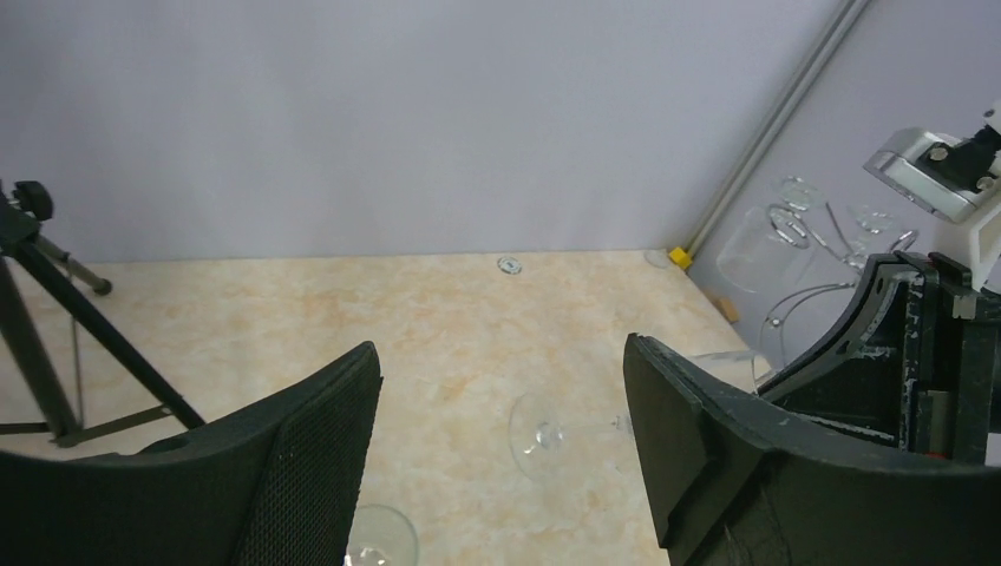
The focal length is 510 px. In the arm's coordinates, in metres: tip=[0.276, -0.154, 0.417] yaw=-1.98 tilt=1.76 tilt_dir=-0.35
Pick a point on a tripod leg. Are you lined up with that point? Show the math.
Tripod leg: pixel (26, 254)
Spot straight below the gripper: below the picture
Gap right in the picture ~ -0.260 m
Gap up in the picture ~ 0.142 m
Picture right, in the arm's axes = (cos(yaw), sin(yaw)) = (cos(-1.98), sin(-1.98)) = (-0.398, -0.917)
Picture up, in the arm's axes = (-sin(yaw), cos(yaw)) = (0.917, -0.398)
Move = gap right * picture right + gap up * picture up = -0.260 * (-0.398, -0.917) + 0.142 * (0.917, -0.398) = (0.234, 0.182) m
Goal = tip + move = (0.276, -0.154) + (0.234, 0.182) = (0.510, 0.028) m
Length of the move = sqrt(0.234**2 + 0.182**2) = 0.296 m
Lined up (within 0.02 m)? 0.296 >= 0.02, so no
